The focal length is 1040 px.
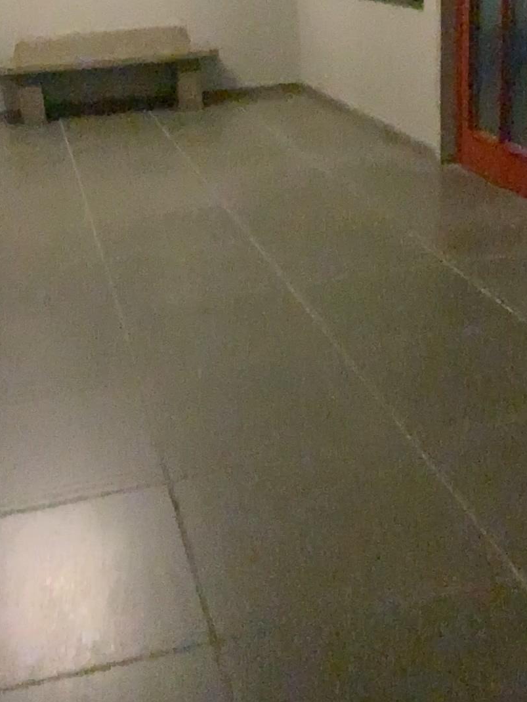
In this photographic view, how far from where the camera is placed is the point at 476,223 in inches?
184

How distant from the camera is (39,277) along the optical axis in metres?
4.43

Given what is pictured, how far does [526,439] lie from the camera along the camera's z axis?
2.90 metres

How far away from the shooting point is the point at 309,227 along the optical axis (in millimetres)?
4780

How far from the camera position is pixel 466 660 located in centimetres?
212

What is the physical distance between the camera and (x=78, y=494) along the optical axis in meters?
2.81

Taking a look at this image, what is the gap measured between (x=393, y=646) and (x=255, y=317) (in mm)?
1854

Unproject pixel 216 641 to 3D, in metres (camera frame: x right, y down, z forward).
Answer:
(-0.10, 0.60, 2.22)

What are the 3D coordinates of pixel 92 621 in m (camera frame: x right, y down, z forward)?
(-0.37, 0.58, 2.31)

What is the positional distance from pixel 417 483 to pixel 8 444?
3.91ft

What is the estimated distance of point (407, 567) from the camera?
2405 millimetres

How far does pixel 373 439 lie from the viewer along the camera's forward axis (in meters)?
2.96

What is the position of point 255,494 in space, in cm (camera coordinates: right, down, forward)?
(-2, 37, 273)

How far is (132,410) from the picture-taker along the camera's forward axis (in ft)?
10.6
